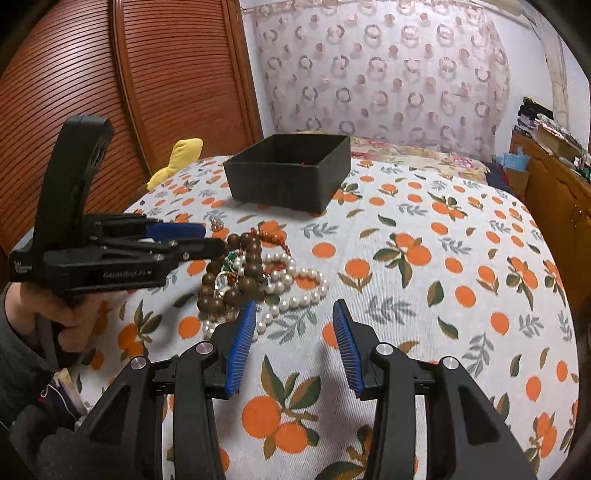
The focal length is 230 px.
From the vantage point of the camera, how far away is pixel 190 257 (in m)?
0.16

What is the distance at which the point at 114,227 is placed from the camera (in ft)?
0.50

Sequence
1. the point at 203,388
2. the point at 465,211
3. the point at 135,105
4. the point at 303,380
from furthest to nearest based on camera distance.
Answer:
1. the point at 135,105
2. the point at 465,211
3. the point at 303,380
4. the point at 203,388

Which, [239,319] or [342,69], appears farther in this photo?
[342,69]

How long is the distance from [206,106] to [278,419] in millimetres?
1239

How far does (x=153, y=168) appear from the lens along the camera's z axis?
773 millimetres

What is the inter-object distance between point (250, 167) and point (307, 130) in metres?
2.12

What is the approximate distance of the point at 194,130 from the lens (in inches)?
36.05

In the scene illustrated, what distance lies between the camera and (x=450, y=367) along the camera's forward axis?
6.1 cm

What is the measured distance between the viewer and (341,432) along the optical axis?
95 millimetres

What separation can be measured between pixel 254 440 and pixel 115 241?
153 millimetres

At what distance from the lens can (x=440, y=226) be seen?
210 millimetres

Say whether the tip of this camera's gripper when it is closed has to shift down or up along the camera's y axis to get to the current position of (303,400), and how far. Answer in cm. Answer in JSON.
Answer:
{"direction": "down", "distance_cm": 5.3}

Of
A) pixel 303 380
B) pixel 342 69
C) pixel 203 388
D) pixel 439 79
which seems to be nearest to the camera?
pixel 203 388

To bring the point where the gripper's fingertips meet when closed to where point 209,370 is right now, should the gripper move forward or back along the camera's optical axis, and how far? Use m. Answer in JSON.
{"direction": "back", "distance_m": 0.059}

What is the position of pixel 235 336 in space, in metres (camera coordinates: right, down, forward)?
(-0.025, 0.037, 0.089)

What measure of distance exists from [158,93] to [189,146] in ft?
1.40

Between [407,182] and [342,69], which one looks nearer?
[407,182]

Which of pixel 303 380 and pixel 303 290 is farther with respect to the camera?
pixel 303 290

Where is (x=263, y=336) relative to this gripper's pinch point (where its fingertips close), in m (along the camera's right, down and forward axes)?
(-0.022, 0.024, 0.021)

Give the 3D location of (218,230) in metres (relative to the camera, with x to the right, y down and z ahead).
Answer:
(-0.087, -0.021, 0.252)

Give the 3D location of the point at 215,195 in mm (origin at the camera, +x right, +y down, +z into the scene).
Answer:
(-118, -80, 323)

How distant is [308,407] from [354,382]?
0.06m

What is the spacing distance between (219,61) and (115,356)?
53.76 inches

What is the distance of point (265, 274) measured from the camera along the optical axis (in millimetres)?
189

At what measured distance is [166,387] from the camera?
62 millimetres

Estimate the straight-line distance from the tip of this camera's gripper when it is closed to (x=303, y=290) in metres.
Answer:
0.05
